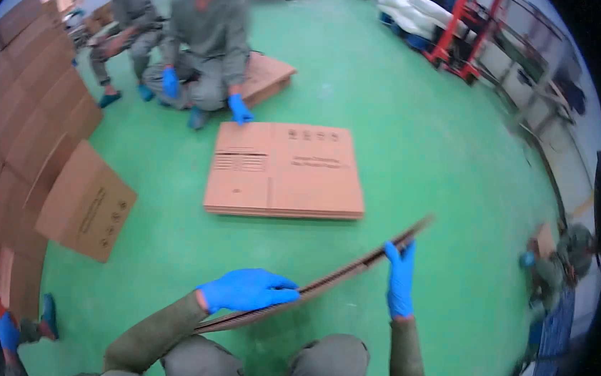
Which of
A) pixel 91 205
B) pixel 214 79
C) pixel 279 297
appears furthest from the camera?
pixel 214 79

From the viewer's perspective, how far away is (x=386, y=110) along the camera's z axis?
1.400 metres

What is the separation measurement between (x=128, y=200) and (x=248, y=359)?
2.621 ft

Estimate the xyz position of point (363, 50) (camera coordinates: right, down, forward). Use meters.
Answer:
(0.475, -0.973, 1.298)

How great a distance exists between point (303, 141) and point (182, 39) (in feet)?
2.692

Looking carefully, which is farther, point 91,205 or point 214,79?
point 214,79

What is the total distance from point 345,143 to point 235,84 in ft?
1.832

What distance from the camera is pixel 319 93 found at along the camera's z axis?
1.223m

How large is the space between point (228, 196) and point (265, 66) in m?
0.804

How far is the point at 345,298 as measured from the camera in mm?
756

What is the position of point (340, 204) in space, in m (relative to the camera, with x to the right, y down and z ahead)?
(0.152, 0.061, 0.826)

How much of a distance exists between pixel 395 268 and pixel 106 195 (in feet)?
3.171

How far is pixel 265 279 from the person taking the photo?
35.2cm

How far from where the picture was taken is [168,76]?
2.934 ft

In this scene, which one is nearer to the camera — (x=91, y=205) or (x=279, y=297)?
(x=279, y=297)

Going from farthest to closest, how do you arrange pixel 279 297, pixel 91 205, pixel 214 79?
pixel 214 79
pixel 91 205
pixel 279 297

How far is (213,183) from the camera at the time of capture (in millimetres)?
783

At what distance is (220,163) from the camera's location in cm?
81.8

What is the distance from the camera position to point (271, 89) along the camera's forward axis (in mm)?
1141

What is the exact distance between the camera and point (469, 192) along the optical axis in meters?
1.453

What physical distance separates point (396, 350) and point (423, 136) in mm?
1580

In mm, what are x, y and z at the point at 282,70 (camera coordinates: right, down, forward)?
(-86, -680, 1142)
